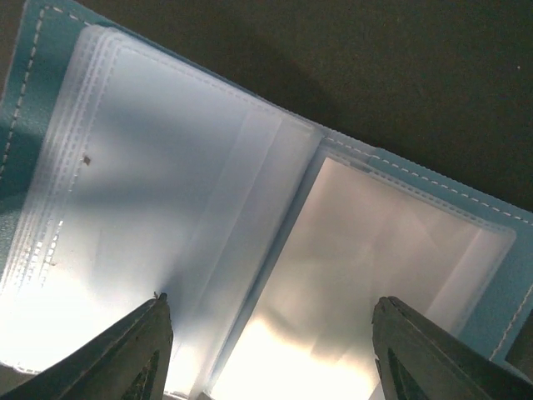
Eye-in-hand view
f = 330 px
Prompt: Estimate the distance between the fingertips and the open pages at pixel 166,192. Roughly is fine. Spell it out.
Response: Two inches.

